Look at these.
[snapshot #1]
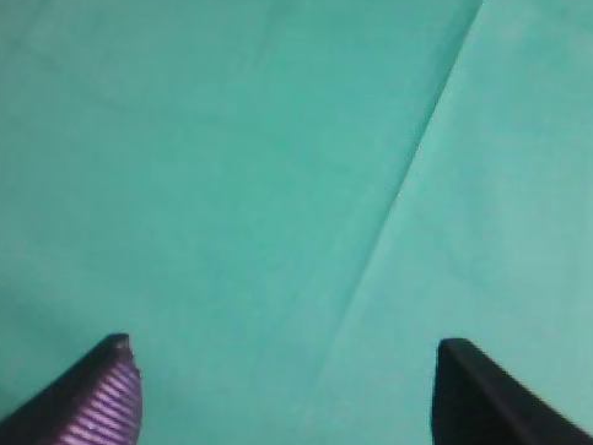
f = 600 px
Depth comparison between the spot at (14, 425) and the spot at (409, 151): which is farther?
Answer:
The spot at (409, 151).
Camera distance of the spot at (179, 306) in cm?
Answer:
33.0 cm.
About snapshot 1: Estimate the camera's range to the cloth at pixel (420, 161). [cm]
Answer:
35.4 cm.
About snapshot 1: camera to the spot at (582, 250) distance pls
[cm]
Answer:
34.5 cm.
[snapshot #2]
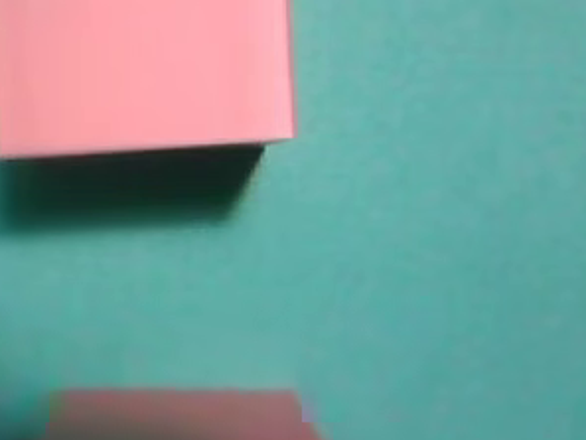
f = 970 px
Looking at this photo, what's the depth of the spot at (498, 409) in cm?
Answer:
12.4 cm.
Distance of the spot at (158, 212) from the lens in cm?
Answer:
11.8 cm.
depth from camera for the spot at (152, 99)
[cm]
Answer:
9.2 cm.
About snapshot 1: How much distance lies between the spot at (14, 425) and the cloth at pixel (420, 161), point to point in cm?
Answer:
30.0 cm.
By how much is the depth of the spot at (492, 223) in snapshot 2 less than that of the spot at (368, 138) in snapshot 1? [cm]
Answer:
23.4 cm.
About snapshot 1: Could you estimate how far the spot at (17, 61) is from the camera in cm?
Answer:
36.6 cm.
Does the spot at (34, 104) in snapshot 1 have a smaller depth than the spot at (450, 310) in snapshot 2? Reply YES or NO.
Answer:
NO.
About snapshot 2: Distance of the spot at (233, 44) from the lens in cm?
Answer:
9.3 cm.
